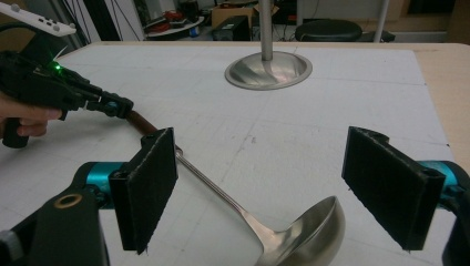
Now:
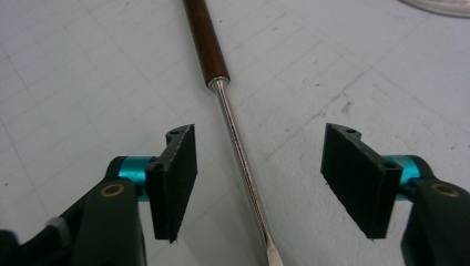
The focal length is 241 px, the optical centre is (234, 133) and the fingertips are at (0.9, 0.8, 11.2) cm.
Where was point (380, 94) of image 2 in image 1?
[267, 128]
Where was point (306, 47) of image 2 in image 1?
[218, 124]
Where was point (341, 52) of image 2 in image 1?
[238, 119]
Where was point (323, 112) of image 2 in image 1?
[242, 147]
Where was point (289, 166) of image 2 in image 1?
[237, 178]
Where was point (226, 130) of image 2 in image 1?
[192, 176]
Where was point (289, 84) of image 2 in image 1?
[217, 143]
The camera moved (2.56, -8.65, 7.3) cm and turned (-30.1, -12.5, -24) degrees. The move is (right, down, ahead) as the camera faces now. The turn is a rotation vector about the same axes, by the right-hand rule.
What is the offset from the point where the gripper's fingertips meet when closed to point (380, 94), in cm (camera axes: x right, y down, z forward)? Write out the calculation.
Same point in image 1: (267, 128)
Lens distortion: small
Corrected for the turn = (267, 128) rotated by (30.1, 12.5, 24) degrees = (362, 17)
Parallax in y = 17 − 94 = -77 px
Pixels from centre = 17 − 133 = -116 px
Depth = (focal length × move down − pixels from centre × move ahead) / parallax = (241 × (-8.65) − (-116) × 7.3) / (-77) = (-2084.65 − (-846.8)) / (-77) = -1237.85 / (-77) = 16.1 cm
Right of the camera = (x − centre x) × depth / focal length = (380 − 234) × 16.1 / 241 = 9.8 cm
Down from the camera = (y − centre y) × depth / focal length = (94 − 133) × 16.1 / 241 = -2.6 cm
Offset = (right, down, depth) − fingertips = (9.8, -2.6, 16.1) − (0.9, 0.8, 11.2) = (8.9, -3.4, 4.9) cm
Between the fingers? no
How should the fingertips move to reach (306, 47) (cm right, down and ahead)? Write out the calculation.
Same point in image 1: (218, 124)
Lens distortion: small
Corrected for the turn = (218, 124) rotated by (30.1, 12.5, 24) degrees = (309, -11)
Parallax in y = -11 − 47 = -58 px
Pixels from centre = -11 − 133 = -144 px
Depth = (focal length × move down − pixels from centre × move ahead) / parallax = (241 × (-8.65) − (-144) × 7.3) / (-58) = (-2084.65 − (-1051.2)) / (-58) = -1033.45 / (-58) = 17.8 cm
Right of the camera = (x − centre x) × depth / focal length = (306 − 234) × 17.8 / 241 = 5.3 cm
Down from the camera = (y − centre y) × depth / focal length = (47 − 133) × 17.8 / 241 = -6.4 cm
Offset = (right, down, depth) − fingertips = (5.3, -6.4, 17.8) − (0.9, 0.8, 11.2) = (4.4, -7.2, 6.6) cm
Between the fingers? no
